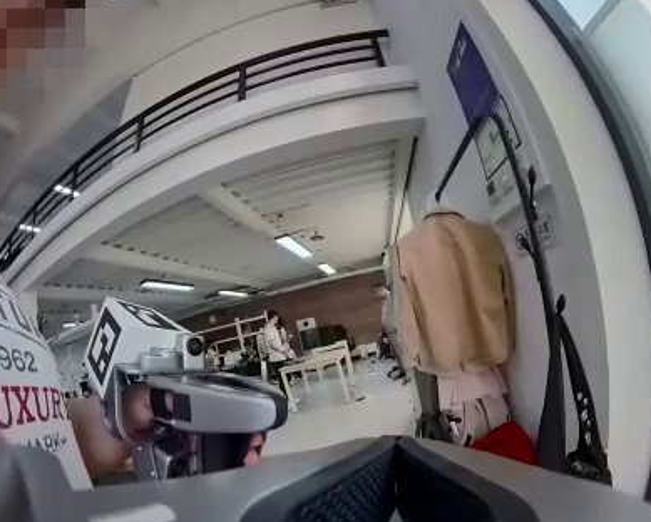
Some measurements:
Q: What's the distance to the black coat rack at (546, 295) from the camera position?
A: 0.41 m.
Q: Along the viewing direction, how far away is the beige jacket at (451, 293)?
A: 1.02 m.
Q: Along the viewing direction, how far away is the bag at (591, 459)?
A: 0.24 m.
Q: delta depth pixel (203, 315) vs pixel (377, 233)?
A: 2.18 m.
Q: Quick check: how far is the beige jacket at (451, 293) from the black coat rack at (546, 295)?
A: 0.63 m.
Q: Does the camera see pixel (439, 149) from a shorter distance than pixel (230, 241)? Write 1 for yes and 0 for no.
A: 1
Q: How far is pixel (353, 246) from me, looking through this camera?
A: 5.64 m.
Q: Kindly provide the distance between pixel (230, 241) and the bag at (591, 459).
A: 4.82 m.
